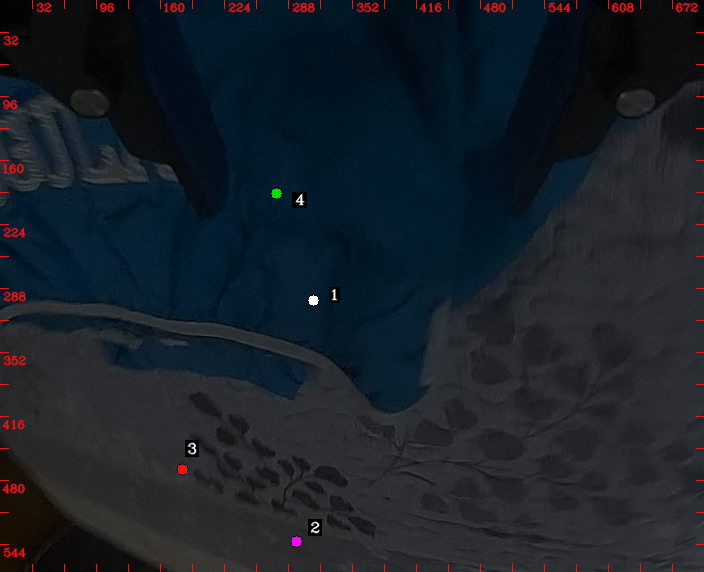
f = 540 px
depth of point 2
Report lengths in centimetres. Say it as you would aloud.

fifty centimetres

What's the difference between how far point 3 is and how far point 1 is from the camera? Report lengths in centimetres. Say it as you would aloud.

twenty-nine centimetres

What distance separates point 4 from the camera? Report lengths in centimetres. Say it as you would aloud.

nineteen centimetres

